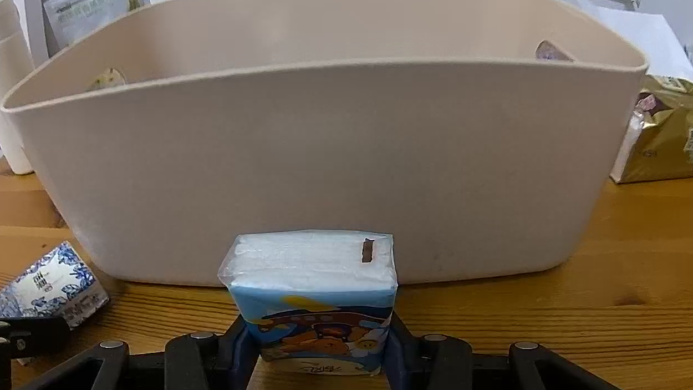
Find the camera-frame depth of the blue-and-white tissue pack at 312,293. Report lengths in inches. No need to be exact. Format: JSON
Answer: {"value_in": 4}
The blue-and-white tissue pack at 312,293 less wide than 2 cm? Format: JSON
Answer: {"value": false}
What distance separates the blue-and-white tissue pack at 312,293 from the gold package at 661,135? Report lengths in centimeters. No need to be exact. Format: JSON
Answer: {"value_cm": 28}
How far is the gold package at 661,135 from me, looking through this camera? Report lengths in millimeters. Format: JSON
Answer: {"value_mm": 213}
